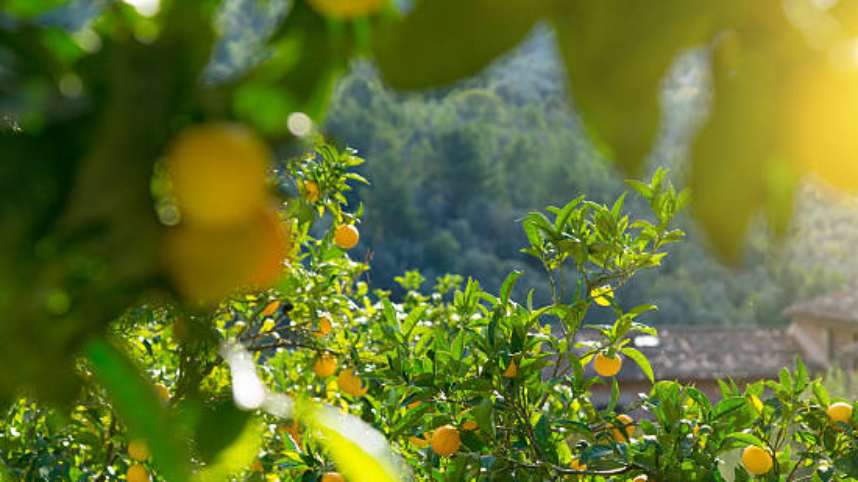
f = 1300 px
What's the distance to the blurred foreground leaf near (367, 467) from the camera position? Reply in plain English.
The blurred foreground leaf near (367, 467) lies at roughly 69.7 centimetres from the camera.
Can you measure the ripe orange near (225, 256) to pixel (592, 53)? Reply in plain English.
Going straight from the ripe orange near (225, 256) to pixel (592, 53) covers 23.0 centimetres.
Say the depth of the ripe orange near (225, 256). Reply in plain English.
The camera sees the ripe orange near (225, 256) at a depth of 69.4 centimetres.
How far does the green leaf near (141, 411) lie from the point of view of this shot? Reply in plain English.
Along the camera's viewing axis, the green leaf near (141, 411) is 68.8 centimetres out.
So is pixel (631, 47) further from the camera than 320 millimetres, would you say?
yes
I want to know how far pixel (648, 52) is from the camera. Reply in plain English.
In this image, the depth of pixel (648, 52) is roughly 71.9 centimetres.
